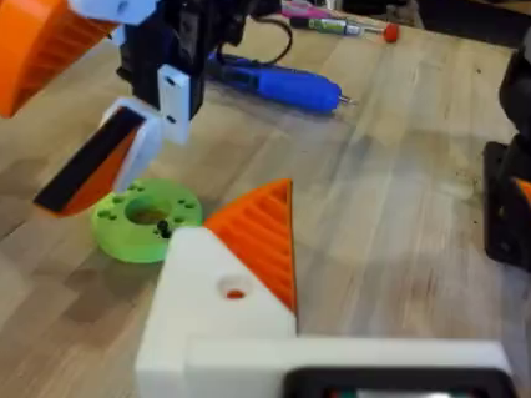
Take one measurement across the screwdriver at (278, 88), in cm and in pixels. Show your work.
Physical span ≈ 4.2 cm
Endpoints: (275, 100), (284, 68)
Span in the image = √((284 − 275)² + (100 − 68)²) = 33 px
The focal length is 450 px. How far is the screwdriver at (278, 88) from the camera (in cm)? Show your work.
Depth = focal length × physical span ÷ span in the image = 450 × 4.2 ÷ 33 = 57.3 cm
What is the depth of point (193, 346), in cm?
10.4
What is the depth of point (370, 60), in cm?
73.8
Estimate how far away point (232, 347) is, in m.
0.103
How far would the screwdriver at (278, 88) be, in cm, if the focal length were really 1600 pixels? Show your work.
Depth = focal length × physical span ÷ span in the image = 1600 × 4.2 ÷ 33 = 203.6 cm
